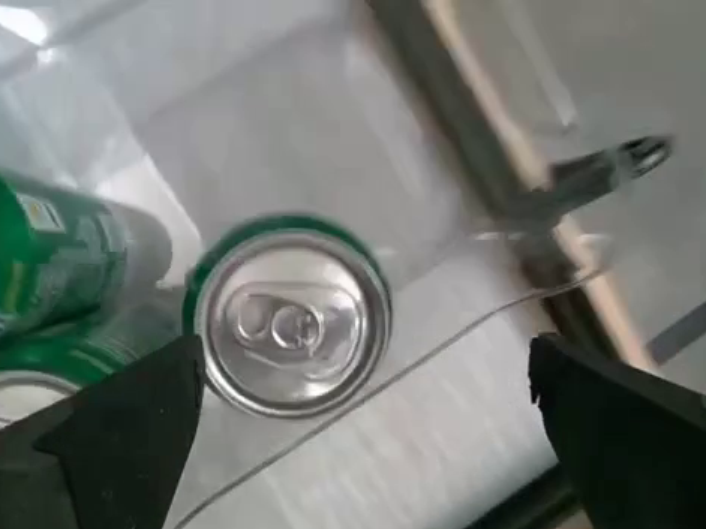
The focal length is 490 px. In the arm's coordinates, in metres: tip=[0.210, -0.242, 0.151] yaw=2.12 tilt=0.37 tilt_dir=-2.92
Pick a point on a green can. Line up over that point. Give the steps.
Green can: at (288, 321)
Spot straight below the gripper: (348, 333)
Gap right in the image ≈ -0.018 m
Gap up in the image ≈ 0.004 m
Image right, in the arm's axes = (cos(yaw), sin(yaw)) = (cos(2.12), sin(2.12)) = (-0.522, 0.853)
Image up, in the arm's axes = (-sin(yaw), cos(yaw)) = (-0.853, -0.522)
Move = gap right × image right + gap up × image up = -0.018 × (-0.522, 0.853) + 0.004 × (-0.853, -0.522) = (0.006, -0.017) m
New position = tip + move = (0.210, -0.242) + (0.006, -0.017) = (0.216, -0.259) m
Distance to move = √(0.006² + (-0.017)²) = 0.018 m
Lined up already (within 0.02 m)? 0.018 < 0.02, so yes
